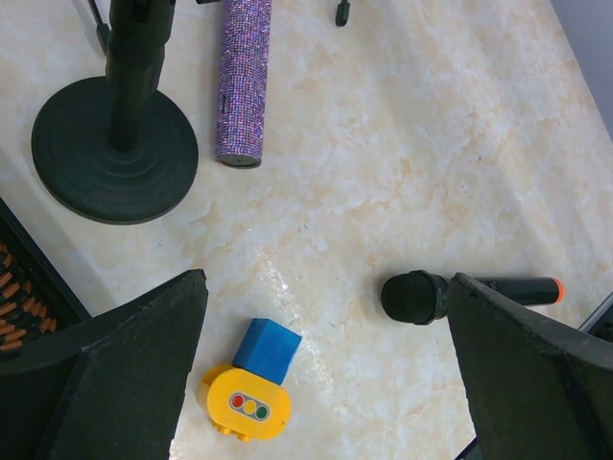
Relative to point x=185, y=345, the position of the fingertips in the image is higher.
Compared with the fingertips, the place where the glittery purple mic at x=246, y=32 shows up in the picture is higher.
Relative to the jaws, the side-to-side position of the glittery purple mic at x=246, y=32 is 0.06 metres to the left.
